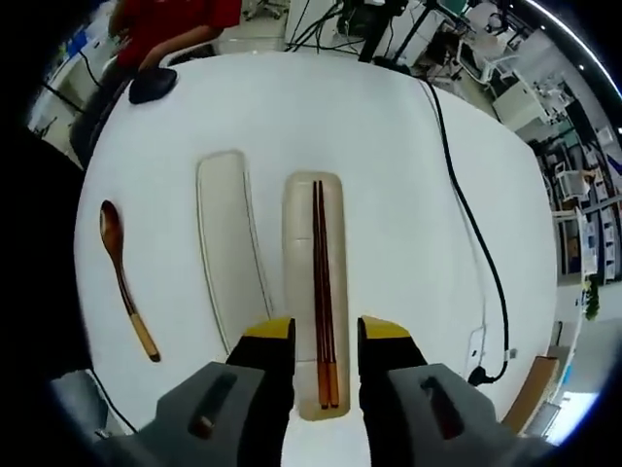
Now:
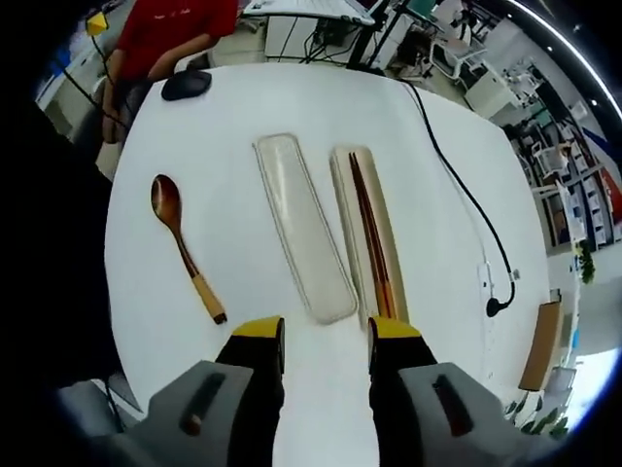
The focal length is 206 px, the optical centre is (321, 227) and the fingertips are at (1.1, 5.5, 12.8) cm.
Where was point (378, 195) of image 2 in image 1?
[339, 236]
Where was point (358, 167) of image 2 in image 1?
[321, 200]
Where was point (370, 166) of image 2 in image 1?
[337, 200]
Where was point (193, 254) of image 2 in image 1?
[131, 291]
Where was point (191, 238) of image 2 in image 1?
[129, 273]
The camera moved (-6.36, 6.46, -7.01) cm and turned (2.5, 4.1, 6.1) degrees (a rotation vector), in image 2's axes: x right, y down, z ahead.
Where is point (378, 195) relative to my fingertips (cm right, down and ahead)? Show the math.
Same point in image 1: (339, 236)
Lens distortion: small
Without the rotation = (339, 236) rotated by (-2.5, -4.1, -6.1) degrees = (326, 244)
Shift in x = 326 - 378 = -52 px
Pixels from centre = 326 - 321 = 5 px
Depth = (focal length * move right - pixels from centre * move ahead) / shift = (206 * (-6.36) - 5 * (-7.01)) / (-52) = (-1310.16 - (-35.05)) / (-52) = -1275.11 / (-52) = 24.5 cm
Right of the camera ~ 7.1 cm
Down from the camera ~ -4.1 cm
Offset = (right, down, depth) - fingertips = (7.1, -4.1, 24.5) - (1.1, 5.5, 12.8) = (6.0, -9.6, 11.7) cm
Between the fingers? no
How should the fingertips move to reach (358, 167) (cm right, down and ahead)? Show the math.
Same point in image 1: (321, 200)
Lens distortion: small
Without the rotation = (321, 200) rotated by (-2.5, -4.1, -6.1) degrees = (304, 210)
Shift in x = 304 - 358 = -54 px
Pixels from centre = 304 - 321 = -17 px
Depth = (focal length * move right - pixels from centre * move ahead) / shift = (206 * (-6.36) - (-17) * (-7.01)) / (-54) = (-1310.16 - 119.17) / (-54) = -1429.33 / (-54) = 26.5 cm
Right of the camera ~ 4.9 cm
Down from the camera ~ -8.0 cm
Offset = (right, down, depth) - fingertips = (4.9, -8.0, 26.5) - (1.1, 5.5, 12.8) = (3.8, -13.5, 13.7) cm
Between the fingers? no
